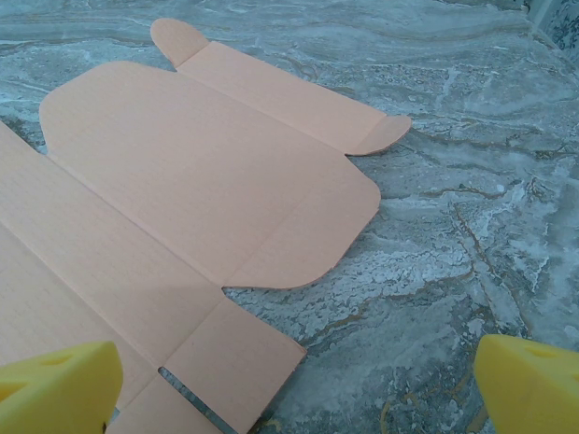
What's the camera depth reading for the spot at <160, 38>?
Answer:
292mm
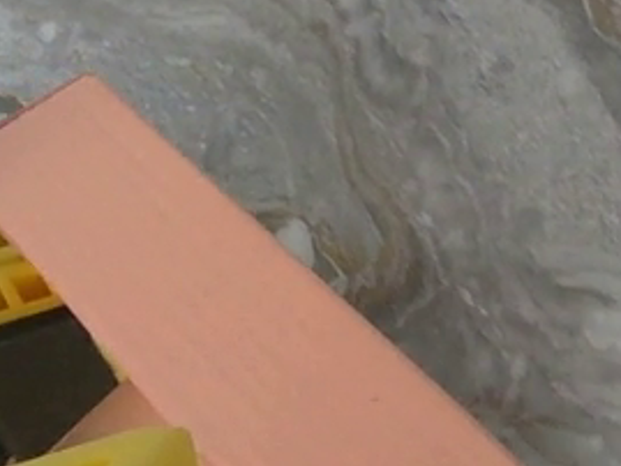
What's the camera depth reading for the spot at <72, 137>?
Answer:
220mm
